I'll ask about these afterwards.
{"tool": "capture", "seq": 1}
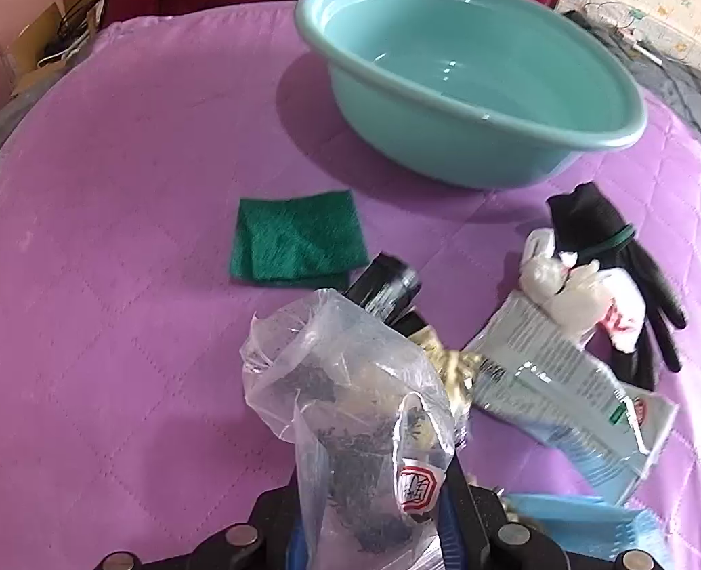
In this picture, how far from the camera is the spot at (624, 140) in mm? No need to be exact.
208 millimeters
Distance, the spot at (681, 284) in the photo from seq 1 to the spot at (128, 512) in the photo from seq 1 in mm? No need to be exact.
428 millimeters
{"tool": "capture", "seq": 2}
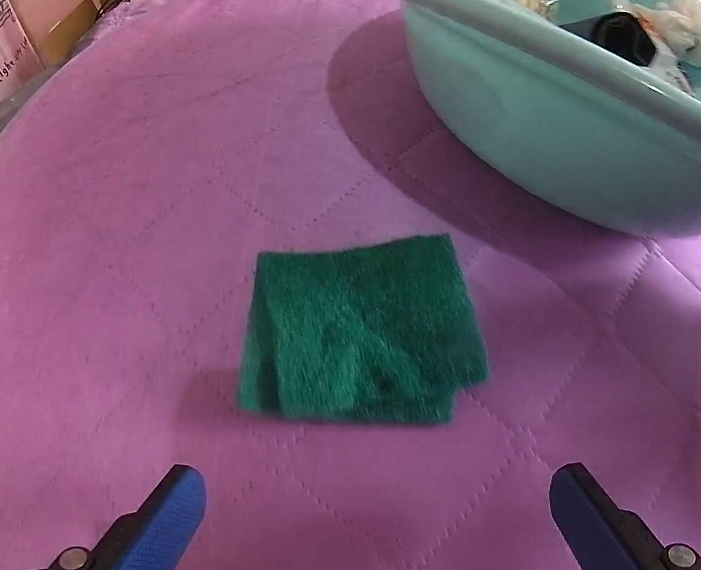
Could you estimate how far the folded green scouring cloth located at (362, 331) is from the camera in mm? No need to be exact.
139 millimeters
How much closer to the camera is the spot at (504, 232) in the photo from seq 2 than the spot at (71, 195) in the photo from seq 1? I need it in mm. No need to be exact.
96 millimeters
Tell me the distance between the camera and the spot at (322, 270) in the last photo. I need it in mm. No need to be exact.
151 millimeters
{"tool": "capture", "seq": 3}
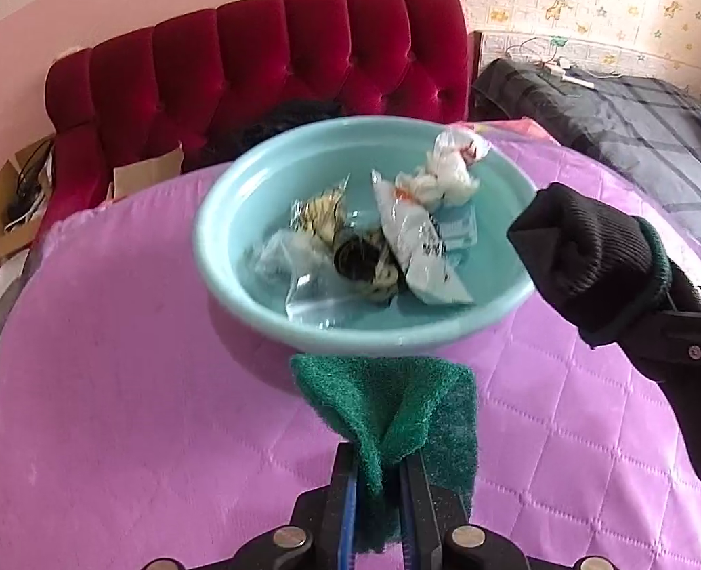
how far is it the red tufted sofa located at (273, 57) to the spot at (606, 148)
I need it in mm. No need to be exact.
936 millimeters
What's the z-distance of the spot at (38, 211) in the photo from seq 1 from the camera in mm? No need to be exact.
254 millimeters
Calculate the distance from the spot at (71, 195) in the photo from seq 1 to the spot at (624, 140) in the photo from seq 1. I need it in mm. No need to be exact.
384 millimeters
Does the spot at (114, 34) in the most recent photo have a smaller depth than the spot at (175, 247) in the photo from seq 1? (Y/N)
N
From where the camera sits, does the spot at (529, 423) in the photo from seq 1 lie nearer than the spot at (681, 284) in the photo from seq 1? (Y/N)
Y
